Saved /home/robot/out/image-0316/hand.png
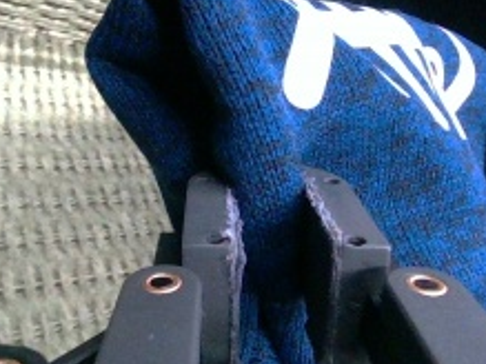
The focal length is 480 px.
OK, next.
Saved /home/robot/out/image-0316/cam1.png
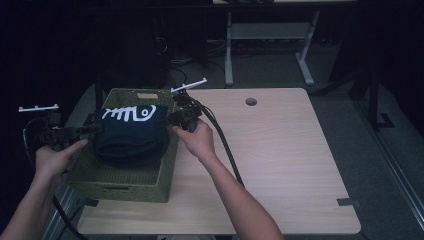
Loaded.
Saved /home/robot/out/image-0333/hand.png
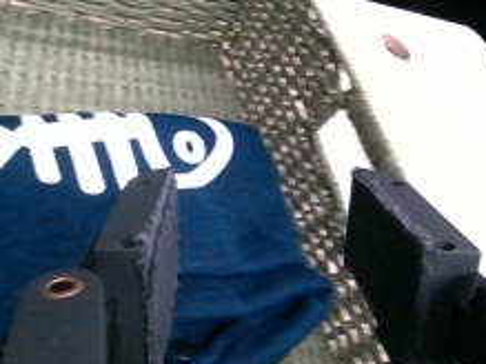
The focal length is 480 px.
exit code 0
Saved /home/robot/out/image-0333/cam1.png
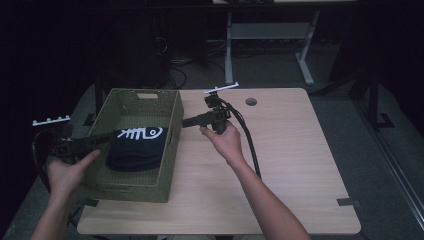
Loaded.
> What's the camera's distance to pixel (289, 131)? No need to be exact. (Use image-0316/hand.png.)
10cm, roughly.
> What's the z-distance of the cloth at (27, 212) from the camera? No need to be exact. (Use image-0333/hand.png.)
The depth is 21cm.
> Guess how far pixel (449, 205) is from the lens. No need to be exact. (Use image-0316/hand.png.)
Depth: 15cm.
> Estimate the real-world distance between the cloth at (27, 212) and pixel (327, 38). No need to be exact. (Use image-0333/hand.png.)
~20cm
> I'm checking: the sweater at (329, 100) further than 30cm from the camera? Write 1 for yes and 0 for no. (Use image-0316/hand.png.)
0
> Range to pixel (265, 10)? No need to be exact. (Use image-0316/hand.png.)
12cm from the camera.
